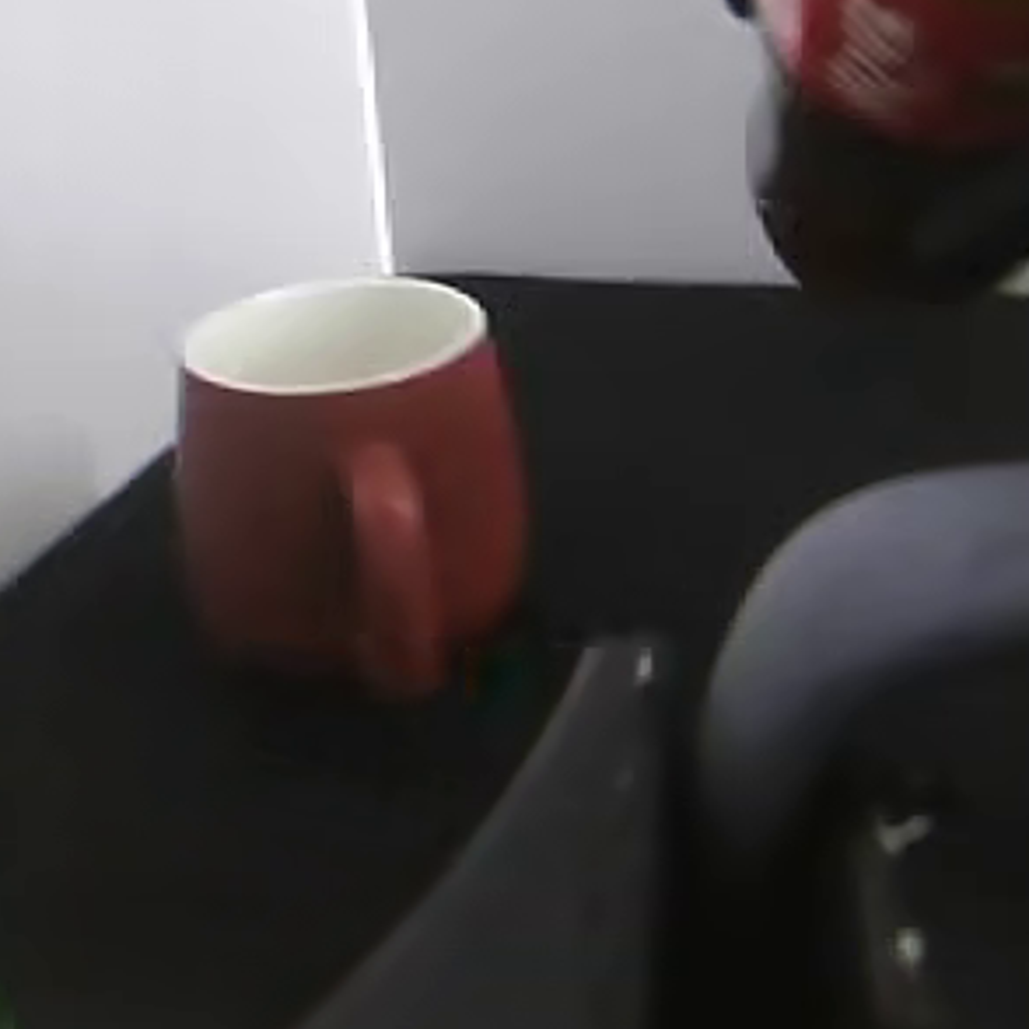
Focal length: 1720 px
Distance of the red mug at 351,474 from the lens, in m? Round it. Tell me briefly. The depth of the red mug at 351,474 is 0.42 meters.
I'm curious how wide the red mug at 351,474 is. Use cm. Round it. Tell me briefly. To fit around the red mug at 351,474, the fingers should spread 9 centimeters.
